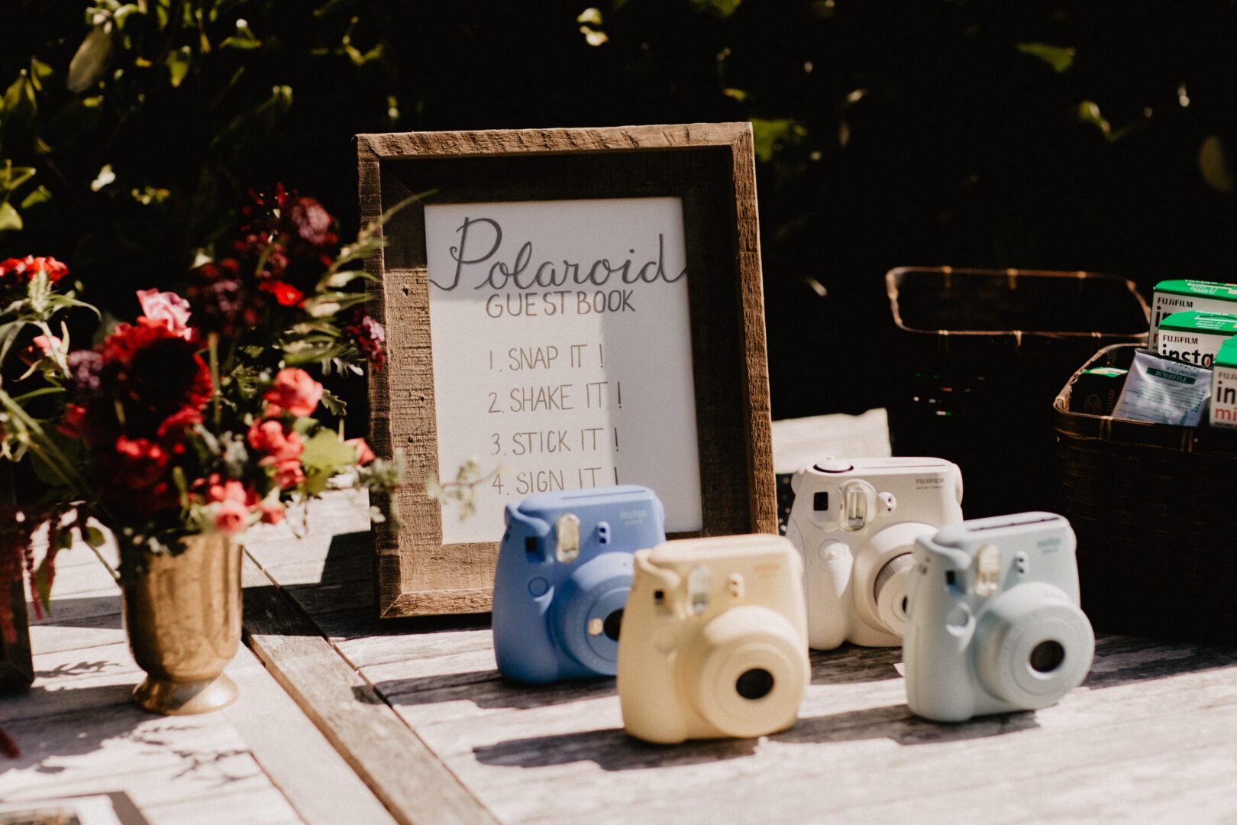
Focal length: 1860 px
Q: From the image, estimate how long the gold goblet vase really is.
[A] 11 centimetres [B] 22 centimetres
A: A
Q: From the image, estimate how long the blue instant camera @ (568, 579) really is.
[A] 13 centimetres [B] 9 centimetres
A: A
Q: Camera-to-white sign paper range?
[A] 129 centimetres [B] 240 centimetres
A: A
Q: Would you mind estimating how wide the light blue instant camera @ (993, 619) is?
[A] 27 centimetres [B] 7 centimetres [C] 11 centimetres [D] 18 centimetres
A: C
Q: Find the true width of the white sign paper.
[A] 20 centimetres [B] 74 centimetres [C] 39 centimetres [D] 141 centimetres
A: A
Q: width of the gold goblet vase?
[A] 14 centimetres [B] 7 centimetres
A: B
